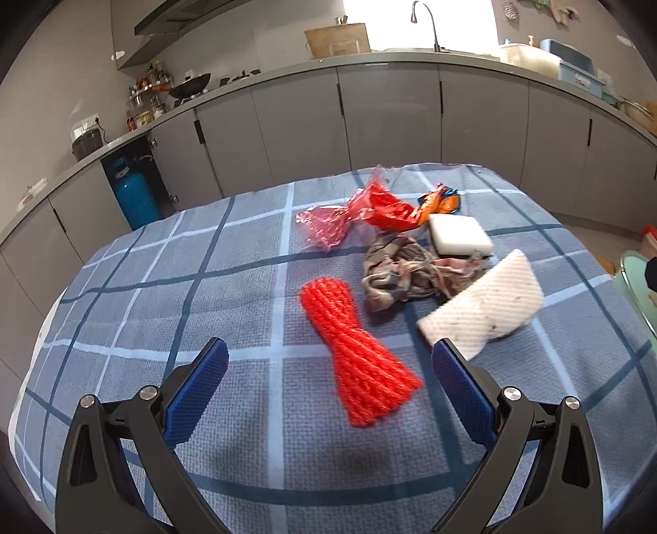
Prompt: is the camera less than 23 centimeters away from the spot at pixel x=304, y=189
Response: No

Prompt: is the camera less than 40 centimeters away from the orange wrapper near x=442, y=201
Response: Yes

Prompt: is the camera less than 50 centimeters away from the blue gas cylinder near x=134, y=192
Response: No

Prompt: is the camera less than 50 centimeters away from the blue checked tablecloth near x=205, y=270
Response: Yes

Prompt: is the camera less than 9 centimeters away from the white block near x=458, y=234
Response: No

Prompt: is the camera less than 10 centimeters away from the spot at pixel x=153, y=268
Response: No

